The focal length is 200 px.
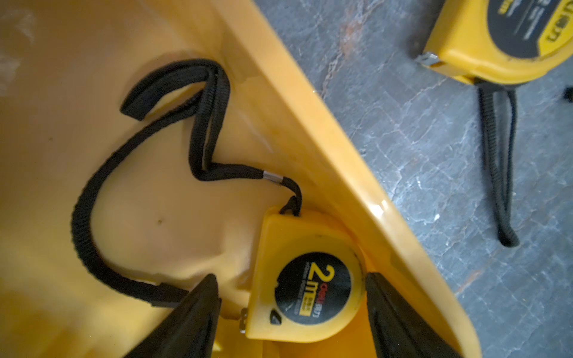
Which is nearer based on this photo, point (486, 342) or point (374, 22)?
point (374, 22)

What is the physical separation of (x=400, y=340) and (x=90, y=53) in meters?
0.156

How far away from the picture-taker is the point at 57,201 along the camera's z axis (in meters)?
0.094

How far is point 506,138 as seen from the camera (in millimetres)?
120

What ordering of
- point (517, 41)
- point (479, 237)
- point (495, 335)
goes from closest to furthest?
point (517, 41), point (479, 237), point (495, 335)

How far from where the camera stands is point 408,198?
0.120m

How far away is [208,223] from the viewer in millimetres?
105

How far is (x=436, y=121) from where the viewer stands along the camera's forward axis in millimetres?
112

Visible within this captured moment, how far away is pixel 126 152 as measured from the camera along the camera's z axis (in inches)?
3.61

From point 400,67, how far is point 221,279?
0.471ft

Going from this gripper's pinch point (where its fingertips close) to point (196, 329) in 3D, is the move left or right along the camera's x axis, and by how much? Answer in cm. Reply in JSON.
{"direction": "left", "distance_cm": 3.5}

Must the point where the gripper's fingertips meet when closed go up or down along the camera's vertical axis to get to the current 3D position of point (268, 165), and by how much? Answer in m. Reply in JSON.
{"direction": "up", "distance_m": 0.055}

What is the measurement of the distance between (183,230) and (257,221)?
0.039 metres

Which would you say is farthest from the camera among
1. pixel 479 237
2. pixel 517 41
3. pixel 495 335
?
pixel 495 335

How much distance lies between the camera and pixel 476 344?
0.069 meters

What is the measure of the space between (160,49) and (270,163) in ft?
0.220

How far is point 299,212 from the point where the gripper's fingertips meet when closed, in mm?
33

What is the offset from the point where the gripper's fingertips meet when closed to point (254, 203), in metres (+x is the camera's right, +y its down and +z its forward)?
(-0.018, -0.036, 0.011)

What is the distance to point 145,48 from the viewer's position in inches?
3.37

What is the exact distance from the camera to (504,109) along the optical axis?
11.6cm

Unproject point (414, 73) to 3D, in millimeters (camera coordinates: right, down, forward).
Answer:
(66, -49, 105)

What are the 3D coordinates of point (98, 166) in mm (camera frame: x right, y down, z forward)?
(-89, -3, 93)

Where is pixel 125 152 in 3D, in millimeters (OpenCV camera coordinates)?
(-75, -9, 92)

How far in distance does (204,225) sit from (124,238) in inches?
1.56

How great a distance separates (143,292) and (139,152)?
6.8 centimetres

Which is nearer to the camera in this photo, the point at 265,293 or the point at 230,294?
the point at 265,293

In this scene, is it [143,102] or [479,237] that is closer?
[143,102]
